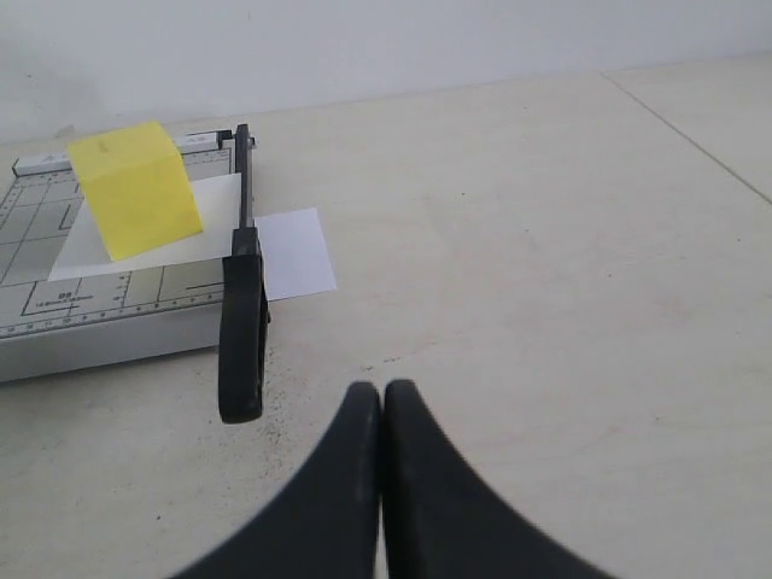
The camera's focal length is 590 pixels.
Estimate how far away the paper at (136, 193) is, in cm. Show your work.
Actual size ≈ 8.0 cm
Endpoints: (116, 130), (154, 246)
Size in pixels = √((154 - 116)² + (246 - 130)²) = 122 px
Depth = focal length × actual size / size in pixels = 590 × 8.0 / 122 = 38.7 cm
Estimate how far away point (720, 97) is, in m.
0.594
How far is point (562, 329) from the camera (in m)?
0.357
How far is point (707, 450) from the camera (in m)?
0.289
